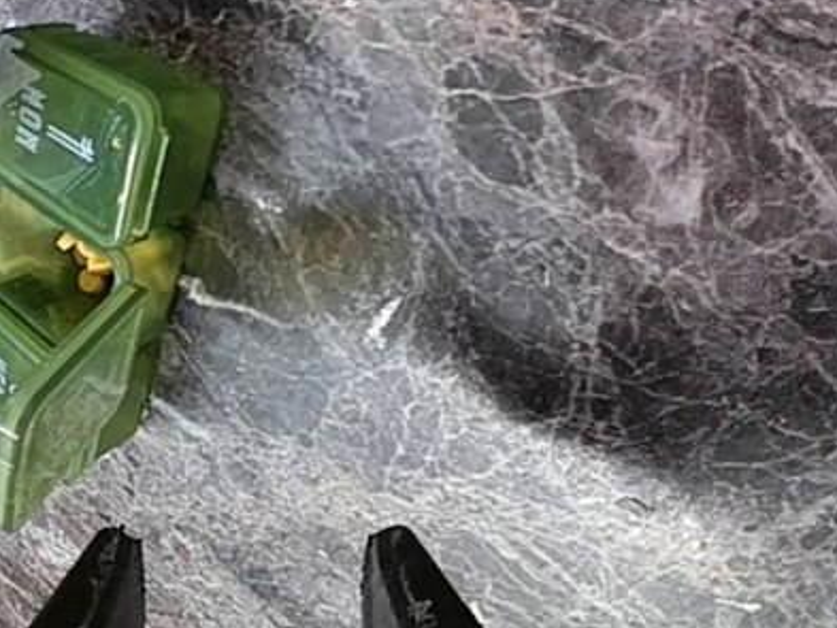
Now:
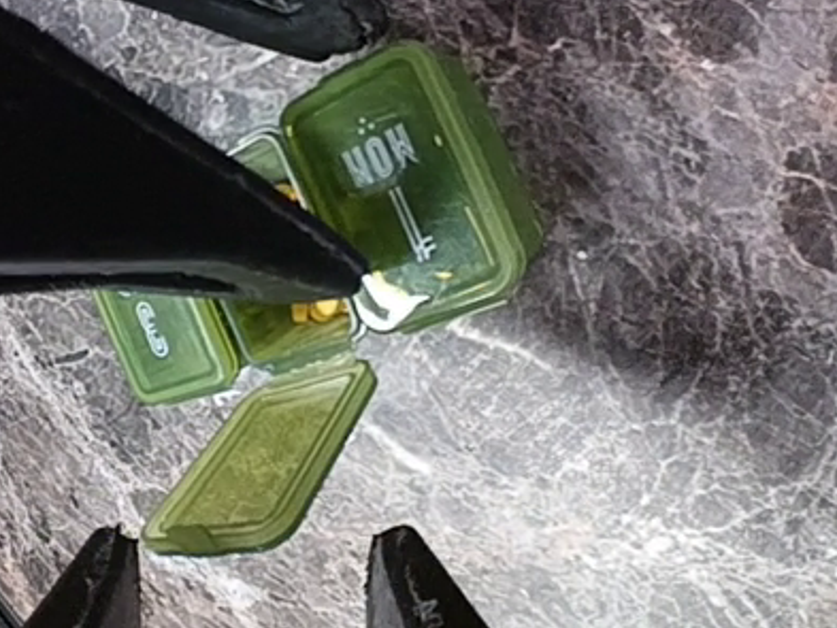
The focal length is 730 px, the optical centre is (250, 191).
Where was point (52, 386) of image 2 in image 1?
out of view
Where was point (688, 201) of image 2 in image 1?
[359, 139]
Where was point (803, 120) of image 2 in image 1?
[454, 35]
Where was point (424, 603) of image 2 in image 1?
on the gripper
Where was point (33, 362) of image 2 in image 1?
out of view
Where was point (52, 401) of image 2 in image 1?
out of view
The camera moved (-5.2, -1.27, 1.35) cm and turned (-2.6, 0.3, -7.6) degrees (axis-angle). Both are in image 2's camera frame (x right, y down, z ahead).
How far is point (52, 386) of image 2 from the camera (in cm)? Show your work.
Same point in image 1: out of view, so can't triangulate
Depth by eye ≈ 20.7 cm
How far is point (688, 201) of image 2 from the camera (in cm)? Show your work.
Same point in image 1: (359, 139)
Lens distortion: too large to triangulate
Depth by eye ≈ 10.3 cm
